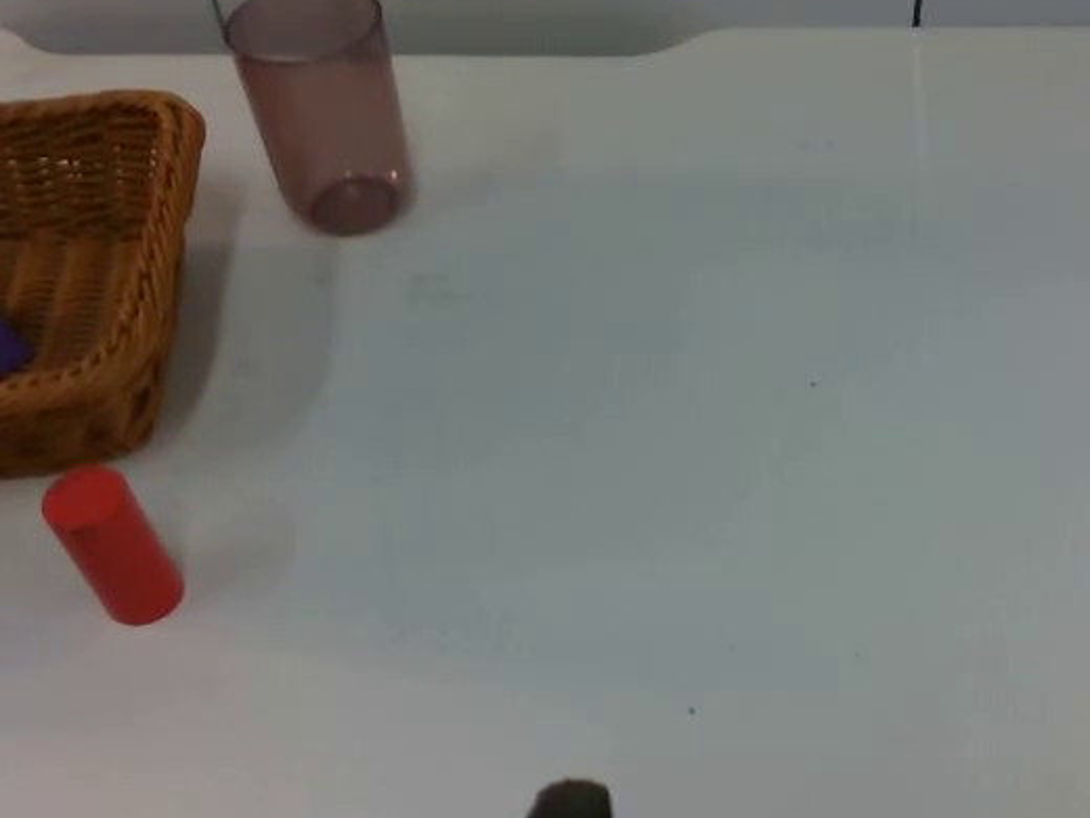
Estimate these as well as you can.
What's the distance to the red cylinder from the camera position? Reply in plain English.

Maybe 43.0 cm.

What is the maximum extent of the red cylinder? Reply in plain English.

I'd say 6.2 cm.

